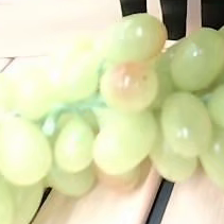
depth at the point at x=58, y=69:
14.8 cm
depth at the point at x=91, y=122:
14.4 cm
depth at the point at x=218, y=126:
11.7 cm
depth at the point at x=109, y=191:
15.8 cm
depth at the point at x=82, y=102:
14.5 cm
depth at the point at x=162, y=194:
13.8 cm
